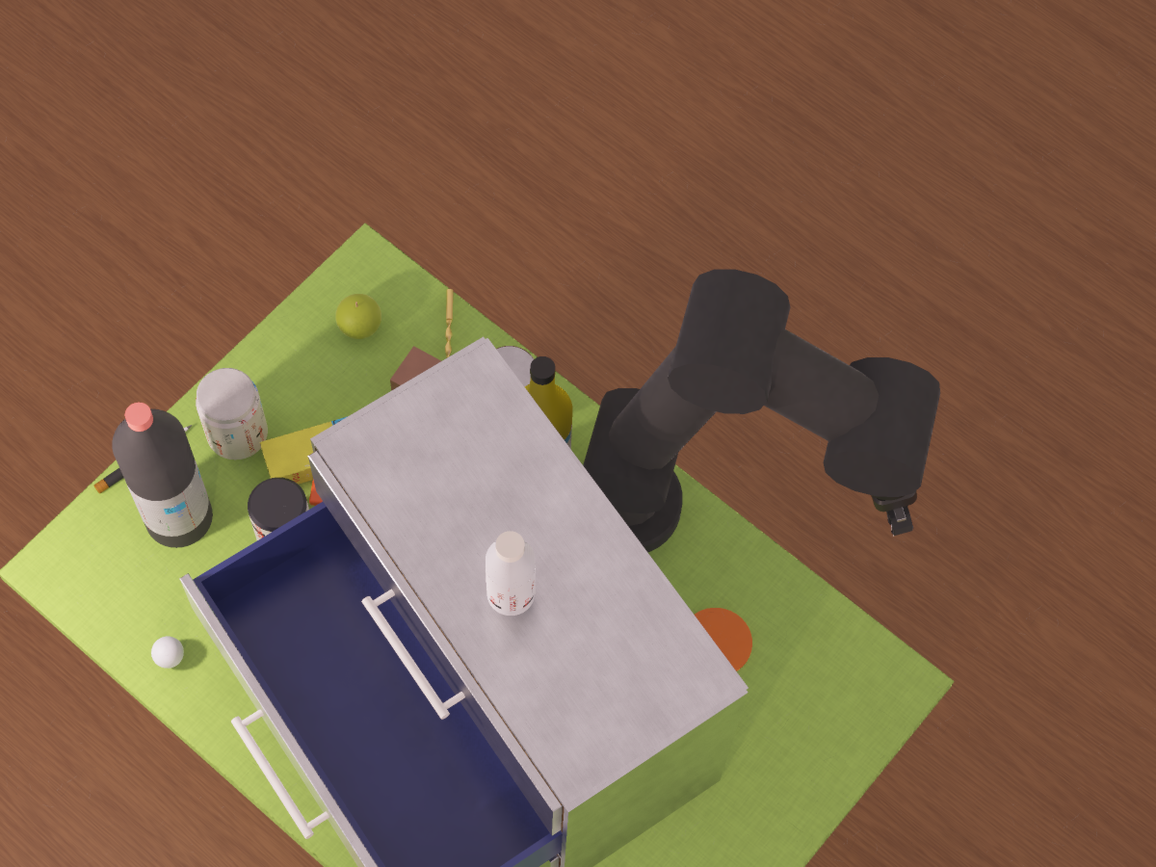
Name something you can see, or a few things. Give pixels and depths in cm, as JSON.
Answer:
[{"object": "bottle", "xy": [162, 476], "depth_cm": 247.2}, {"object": "jar", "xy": [231, 413], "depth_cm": 261.8}]

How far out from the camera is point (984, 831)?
3.44 m

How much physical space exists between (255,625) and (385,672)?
0.17 meters

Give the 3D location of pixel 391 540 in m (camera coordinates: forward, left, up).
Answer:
(2.300, 0.207, -0.119)

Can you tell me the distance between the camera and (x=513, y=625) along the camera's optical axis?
2.26m

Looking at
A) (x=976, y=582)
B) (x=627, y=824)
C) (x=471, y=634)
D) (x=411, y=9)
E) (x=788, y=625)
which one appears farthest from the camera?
(x=411, y=9)

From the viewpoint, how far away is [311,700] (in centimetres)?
245.8

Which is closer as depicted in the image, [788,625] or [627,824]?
[627,824]

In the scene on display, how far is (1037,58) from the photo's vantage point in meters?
4.09

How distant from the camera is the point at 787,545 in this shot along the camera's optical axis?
364.1cm

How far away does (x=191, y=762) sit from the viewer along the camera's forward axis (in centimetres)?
345.4

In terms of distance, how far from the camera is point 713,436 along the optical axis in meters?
3.73

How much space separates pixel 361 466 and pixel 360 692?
29.9 cm

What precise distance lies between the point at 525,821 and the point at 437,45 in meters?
2.07

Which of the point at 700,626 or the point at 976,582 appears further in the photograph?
the point at 976,582

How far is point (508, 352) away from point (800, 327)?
1.27 m

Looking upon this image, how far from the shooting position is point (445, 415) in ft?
7.76

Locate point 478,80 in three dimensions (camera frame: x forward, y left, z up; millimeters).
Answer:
(4036, 194, 688)
